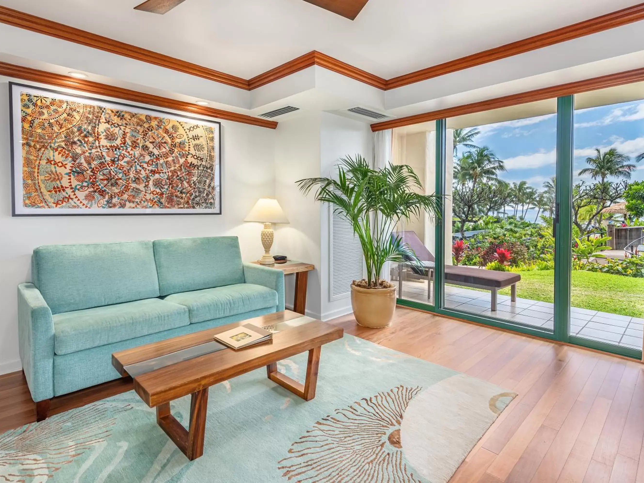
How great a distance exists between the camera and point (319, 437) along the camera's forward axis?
2.00 meters

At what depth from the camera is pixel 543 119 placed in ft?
11.3

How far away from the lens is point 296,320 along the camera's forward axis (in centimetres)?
256

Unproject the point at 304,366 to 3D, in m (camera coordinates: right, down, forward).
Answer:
(-0.14, 0.97, 2.92)

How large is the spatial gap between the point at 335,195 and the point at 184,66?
180 cm

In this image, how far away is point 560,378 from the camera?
2.70 metres

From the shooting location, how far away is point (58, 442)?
194 centimetres

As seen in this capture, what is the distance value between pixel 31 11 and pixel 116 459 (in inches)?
113

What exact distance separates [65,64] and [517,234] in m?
4.09

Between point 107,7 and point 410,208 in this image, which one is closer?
point 107,7

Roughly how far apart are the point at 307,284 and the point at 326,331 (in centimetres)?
185

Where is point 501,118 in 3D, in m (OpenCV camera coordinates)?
(1.76, -1.21, 3.71)

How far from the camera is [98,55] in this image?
2879 mm

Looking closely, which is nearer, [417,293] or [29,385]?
[29,385]

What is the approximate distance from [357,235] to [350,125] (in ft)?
4.18

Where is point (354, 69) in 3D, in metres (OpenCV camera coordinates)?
(0.30, -1.62, 3.53)

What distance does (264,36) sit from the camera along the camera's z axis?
2876mm

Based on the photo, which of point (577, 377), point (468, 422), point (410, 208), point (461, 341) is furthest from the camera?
point (410, 208)

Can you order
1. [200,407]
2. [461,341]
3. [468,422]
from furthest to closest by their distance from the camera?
[461,341], [468,422], [200,407]

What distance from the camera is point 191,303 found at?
9.62ft

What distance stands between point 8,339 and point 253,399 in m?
2.01

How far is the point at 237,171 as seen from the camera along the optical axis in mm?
4162
